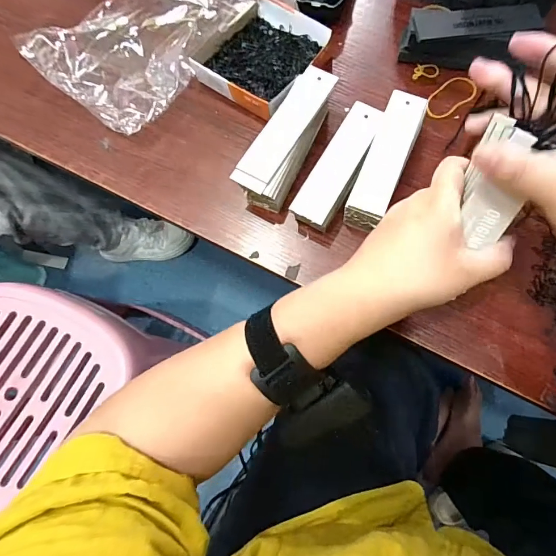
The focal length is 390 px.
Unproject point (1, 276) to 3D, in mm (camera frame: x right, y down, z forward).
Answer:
(-694, -8, 1157)

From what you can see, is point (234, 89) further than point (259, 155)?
Yes

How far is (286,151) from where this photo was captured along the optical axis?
0.342 meters

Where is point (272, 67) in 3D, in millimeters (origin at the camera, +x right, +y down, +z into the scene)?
(0, -219, 404)

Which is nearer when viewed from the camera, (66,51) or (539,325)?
(539,325)

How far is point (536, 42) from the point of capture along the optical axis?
0.204 m

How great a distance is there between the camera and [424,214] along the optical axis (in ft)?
0.802

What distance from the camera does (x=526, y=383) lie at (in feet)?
0.954

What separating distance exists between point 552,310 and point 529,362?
5.2cm

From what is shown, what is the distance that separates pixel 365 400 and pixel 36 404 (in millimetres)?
483

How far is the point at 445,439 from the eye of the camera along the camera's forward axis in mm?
727

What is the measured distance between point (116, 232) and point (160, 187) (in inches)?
28.43

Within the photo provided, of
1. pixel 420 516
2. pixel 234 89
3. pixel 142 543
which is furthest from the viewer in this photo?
pixel 420 516

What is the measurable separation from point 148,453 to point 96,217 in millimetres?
844

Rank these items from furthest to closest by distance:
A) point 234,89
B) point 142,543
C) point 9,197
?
point 9,197
point 234,89
point 142,543

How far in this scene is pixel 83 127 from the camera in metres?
0.422

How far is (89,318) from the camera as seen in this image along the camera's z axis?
25.66 inches

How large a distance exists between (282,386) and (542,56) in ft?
0.851

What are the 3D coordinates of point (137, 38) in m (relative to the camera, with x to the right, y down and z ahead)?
(-0.143, -0.257, 0.442)

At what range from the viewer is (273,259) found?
0.356m

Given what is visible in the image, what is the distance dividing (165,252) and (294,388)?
3.158 feet

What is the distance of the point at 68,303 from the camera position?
661 mm

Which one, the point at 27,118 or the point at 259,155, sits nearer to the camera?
the point at 259,155
